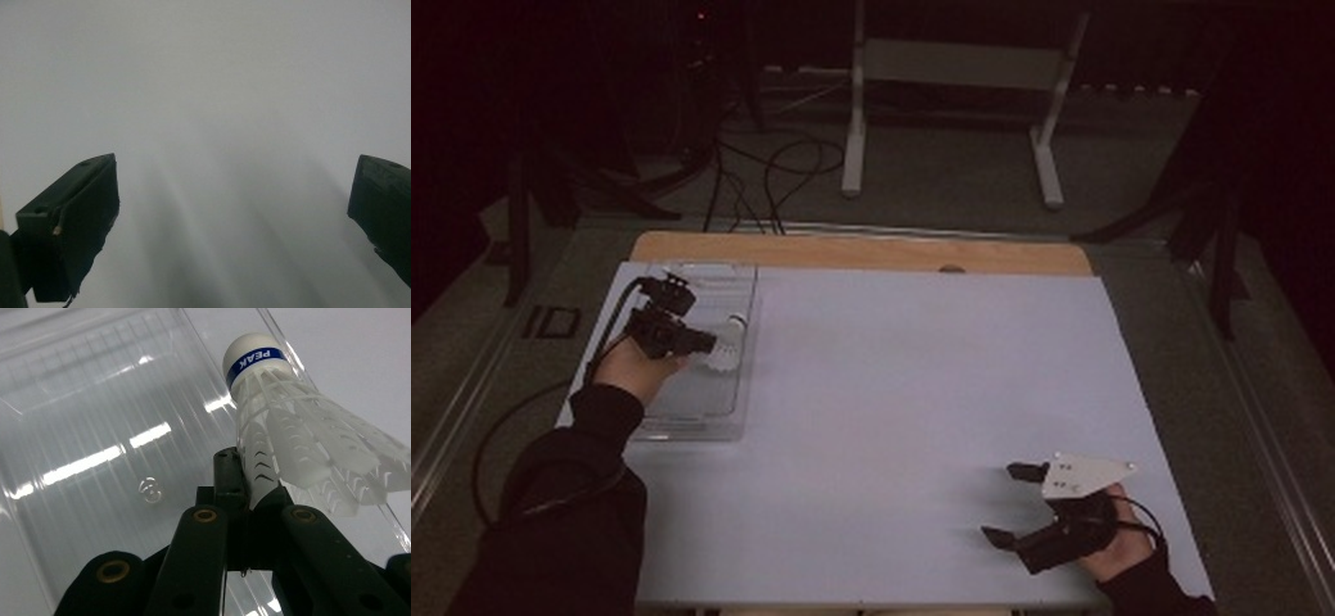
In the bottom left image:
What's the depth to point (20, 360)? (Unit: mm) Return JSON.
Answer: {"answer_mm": 186}
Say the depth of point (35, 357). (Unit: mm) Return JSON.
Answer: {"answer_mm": 187}
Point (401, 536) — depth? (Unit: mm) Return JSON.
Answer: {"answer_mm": 180}
